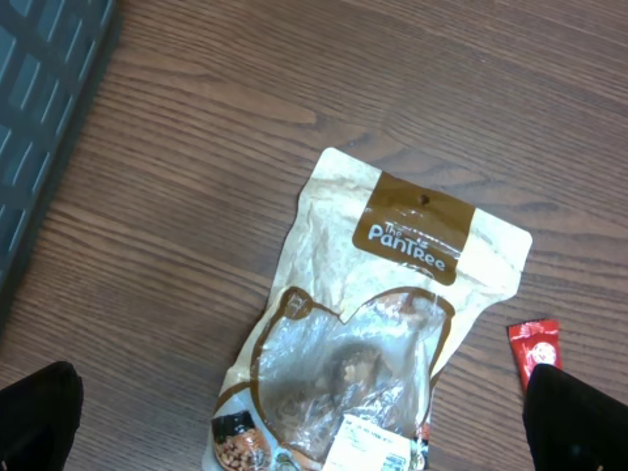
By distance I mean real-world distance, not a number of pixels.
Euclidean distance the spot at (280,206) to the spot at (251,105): 76 mm.
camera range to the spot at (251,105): 303 mm.
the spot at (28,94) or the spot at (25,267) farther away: The spot at (25,267).
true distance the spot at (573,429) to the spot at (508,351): 242 mm.
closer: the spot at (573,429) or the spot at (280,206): The spot at (573,429).
